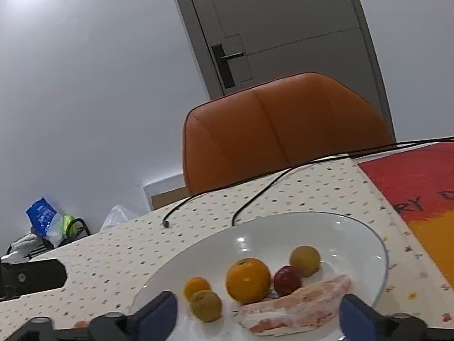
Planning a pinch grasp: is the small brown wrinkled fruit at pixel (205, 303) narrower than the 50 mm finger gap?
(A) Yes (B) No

(A)

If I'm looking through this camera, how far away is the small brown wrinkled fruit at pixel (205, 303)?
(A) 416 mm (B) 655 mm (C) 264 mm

(C)

